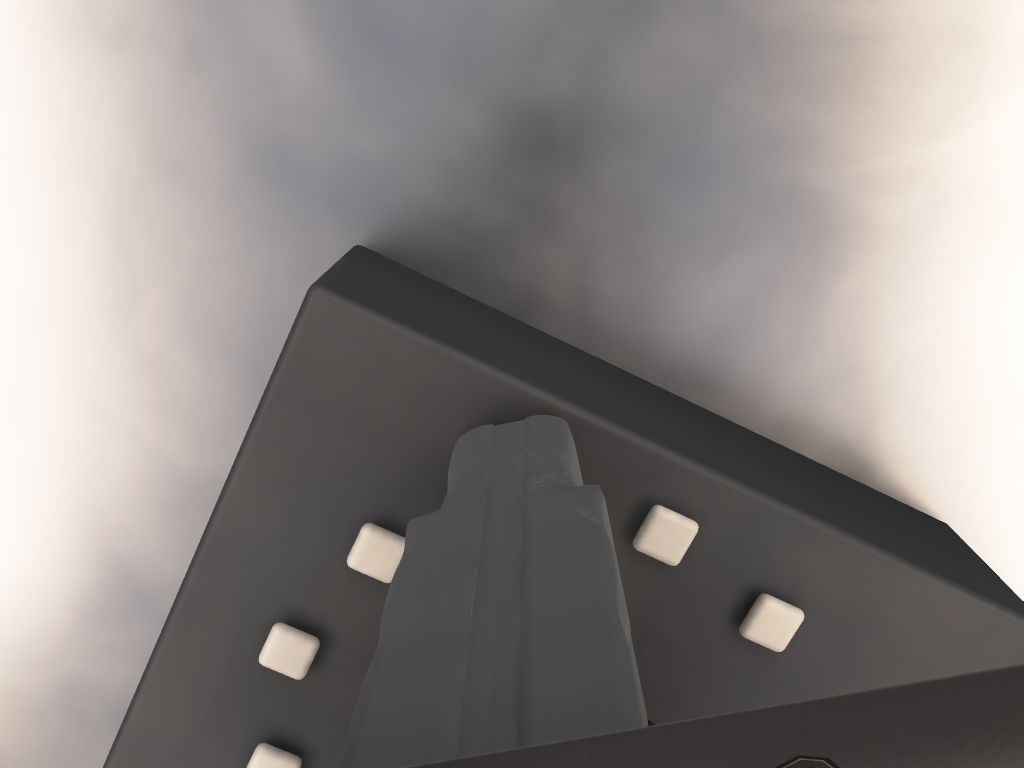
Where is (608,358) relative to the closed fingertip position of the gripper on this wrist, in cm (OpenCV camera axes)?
(2.1, -2.4, 4.5)

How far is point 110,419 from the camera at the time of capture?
0.774 feet

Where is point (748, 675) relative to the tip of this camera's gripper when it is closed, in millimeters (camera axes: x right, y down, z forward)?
(46, 41, 12)

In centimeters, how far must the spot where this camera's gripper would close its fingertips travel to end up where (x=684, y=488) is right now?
3.1

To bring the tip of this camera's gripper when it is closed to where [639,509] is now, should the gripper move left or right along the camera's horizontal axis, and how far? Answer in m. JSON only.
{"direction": "right", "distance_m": 0.022}

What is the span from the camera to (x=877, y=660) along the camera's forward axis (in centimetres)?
19.6

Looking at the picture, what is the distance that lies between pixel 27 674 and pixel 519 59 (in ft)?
0.658

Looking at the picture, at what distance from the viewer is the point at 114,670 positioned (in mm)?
256

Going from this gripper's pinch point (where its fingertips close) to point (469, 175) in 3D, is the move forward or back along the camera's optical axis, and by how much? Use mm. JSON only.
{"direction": "forward", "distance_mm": 34}

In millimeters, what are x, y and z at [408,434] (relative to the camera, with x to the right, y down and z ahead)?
(-19, 9, 183)

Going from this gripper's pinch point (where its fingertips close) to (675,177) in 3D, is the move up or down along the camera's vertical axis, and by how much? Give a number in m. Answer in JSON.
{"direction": "up", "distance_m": 0.064}

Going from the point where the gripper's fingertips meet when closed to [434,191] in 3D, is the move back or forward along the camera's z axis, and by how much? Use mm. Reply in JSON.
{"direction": "forward", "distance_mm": 35}

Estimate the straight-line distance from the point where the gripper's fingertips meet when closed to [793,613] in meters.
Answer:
0.059

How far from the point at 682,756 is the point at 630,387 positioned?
15.0cm

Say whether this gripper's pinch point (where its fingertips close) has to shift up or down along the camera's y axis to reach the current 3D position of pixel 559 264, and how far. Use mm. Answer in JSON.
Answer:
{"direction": "up", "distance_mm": 46}

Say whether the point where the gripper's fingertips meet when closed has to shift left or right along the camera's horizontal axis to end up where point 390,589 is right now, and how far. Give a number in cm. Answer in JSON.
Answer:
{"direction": "left", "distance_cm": 1.8}

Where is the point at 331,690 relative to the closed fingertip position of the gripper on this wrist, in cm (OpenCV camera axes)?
(-3.9, 4.4, 1.4)

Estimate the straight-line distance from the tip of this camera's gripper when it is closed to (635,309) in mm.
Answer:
61

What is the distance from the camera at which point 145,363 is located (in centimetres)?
23.2

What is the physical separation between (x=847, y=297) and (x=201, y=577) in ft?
0.505
